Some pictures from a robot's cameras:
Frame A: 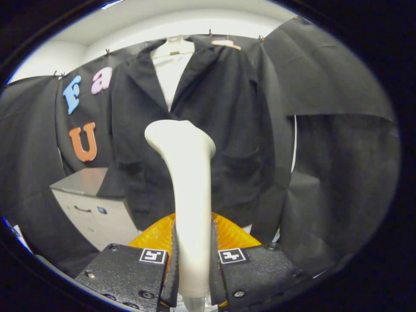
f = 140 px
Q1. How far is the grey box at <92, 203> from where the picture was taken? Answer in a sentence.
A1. It's 12.1 inches away.

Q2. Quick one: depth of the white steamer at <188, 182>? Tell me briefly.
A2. About 4.6 inches from the camera.

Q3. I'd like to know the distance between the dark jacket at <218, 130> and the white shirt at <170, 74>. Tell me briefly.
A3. Close to 7.7 inches.

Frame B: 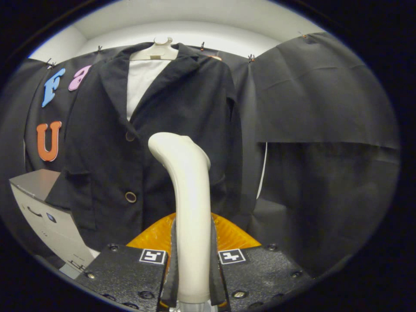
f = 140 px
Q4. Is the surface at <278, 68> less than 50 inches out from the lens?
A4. yes

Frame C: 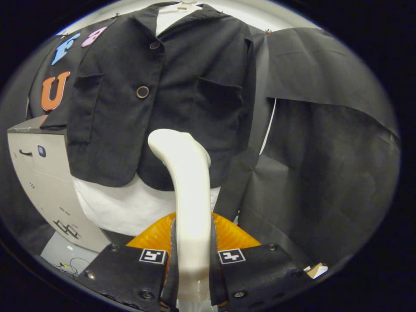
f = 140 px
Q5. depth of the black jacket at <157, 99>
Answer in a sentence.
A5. I'd say 8.2 inches.

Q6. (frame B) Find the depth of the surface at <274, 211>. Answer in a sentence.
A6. That's 28.0 inches.

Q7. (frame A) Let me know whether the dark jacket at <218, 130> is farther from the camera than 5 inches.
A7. yes

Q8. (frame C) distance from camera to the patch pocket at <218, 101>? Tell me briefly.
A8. Looks like 9.8 inches.

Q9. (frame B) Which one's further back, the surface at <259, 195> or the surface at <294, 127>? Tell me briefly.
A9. Probably the surface at <259, 195>.

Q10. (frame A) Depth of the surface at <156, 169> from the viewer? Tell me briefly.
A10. Somewhere near 11.2 inches.

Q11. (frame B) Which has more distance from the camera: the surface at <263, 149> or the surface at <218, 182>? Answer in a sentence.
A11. That would be the surface at <263, 149>.

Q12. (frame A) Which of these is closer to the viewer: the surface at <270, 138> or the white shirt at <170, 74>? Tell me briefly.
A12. The white shirt at <170, 74>, it seems.

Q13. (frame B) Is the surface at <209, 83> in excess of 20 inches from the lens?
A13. no

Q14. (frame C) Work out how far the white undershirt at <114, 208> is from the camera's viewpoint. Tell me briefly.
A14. 8.5 inches, roughly.

